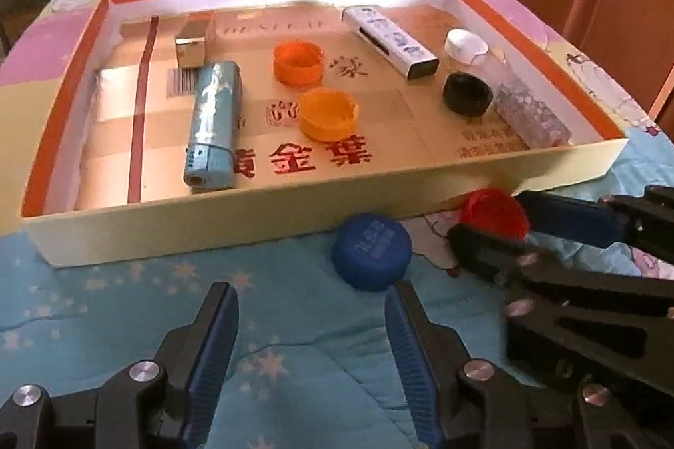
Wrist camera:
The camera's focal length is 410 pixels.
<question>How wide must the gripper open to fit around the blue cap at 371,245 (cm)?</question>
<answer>2.9 cm</answer>
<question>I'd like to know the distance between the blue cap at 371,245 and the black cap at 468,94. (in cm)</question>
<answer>12.7 cm</answer>
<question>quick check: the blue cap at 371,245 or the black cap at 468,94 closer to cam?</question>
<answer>the blue cap</answer>
